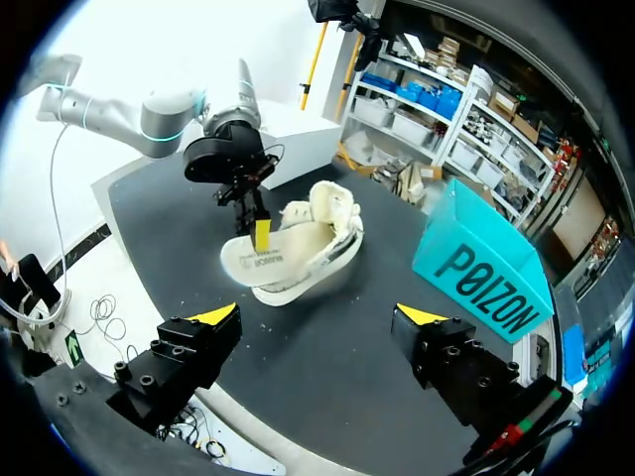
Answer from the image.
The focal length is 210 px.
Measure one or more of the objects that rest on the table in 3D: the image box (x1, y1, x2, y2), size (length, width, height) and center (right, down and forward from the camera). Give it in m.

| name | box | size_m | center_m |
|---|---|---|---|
| white shoe | [220, 181, 363, 306] | [0.217, 0.117, 0.119] | [-0.028, 0.025, 0.313] |

